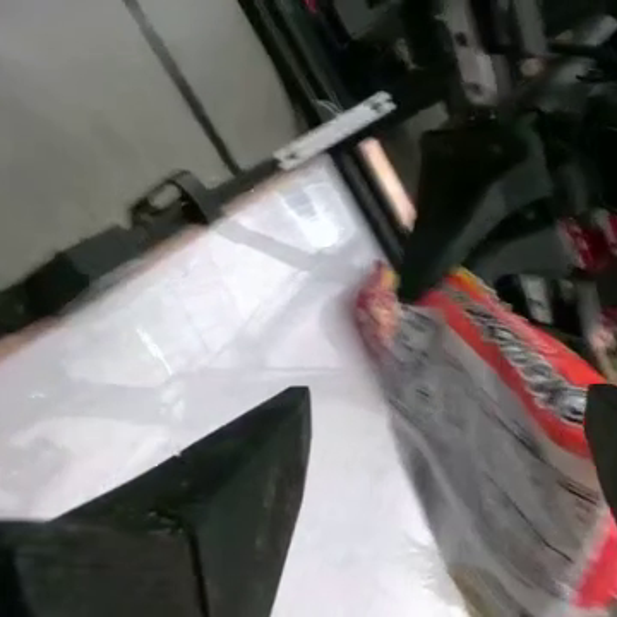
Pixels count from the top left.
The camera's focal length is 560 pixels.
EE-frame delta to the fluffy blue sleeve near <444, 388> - Fluffy blue sleeve not found
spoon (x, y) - No spoon in this image
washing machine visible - No
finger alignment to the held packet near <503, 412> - 2 centimetres right, 4 centimetres down
